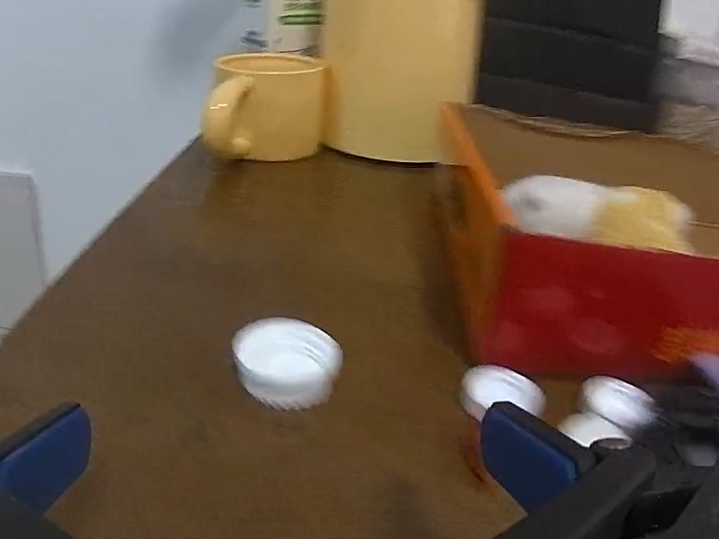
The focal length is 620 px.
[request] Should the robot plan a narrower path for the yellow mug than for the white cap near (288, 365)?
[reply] no
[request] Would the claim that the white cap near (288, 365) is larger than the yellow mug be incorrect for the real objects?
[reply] yes
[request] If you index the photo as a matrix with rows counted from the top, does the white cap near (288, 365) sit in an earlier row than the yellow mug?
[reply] no
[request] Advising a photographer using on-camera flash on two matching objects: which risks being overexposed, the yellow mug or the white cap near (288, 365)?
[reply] the white cap
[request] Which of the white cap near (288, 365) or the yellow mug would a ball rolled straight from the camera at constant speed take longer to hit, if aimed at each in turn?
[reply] the yellow mug
